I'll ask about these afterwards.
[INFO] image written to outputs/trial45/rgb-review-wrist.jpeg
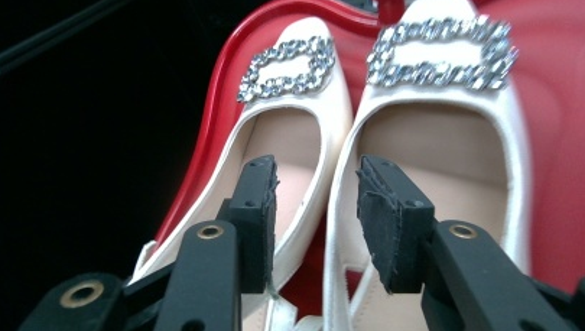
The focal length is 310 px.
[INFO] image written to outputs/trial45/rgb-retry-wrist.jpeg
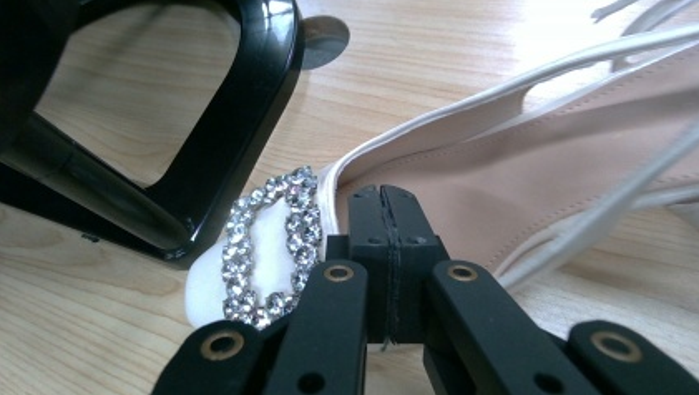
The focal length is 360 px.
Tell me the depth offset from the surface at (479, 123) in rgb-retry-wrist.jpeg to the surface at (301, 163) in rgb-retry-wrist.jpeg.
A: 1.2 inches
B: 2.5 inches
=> A
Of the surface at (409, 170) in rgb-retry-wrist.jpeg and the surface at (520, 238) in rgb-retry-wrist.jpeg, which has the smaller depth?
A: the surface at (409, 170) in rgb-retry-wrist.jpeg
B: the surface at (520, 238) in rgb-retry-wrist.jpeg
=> B
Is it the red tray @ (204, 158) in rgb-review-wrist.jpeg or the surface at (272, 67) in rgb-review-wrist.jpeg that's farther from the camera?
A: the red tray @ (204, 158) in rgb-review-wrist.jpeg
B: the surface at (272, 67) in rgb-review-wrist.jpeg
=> A
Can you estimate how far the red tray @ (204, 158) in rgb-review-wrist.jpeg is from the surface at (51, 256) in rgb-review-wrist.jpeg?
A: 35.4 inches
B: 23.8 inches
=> A
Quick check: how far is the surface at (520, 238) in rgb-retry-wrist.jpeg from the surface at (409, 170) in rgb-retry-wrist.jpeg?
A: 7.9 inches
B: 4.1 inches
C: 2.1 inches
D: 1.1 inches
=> C
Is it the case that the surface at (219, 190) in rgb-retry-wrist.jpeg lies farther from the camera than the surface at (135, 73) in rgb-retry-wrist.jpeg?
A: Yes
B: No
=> B
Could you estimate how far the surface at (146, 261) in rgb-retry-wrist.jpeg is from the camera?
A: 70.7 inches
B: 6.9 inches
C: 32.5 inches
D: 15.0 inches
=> B
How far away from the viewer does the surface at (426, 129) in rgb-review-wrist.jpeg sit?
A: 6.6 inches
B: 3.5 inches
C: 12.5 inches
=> A
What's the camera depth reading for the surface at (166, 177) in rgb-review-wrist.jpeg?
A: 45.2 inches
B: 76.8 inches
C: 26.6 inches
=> A
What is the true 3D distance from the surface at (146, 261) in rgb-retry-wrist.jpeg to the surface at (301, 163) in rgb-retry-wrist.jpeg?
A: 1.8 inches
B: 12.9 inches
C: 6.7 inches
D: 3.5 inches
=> D
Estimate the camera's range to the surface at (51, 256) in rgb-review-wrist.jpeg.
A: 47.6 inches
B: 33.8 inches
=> B
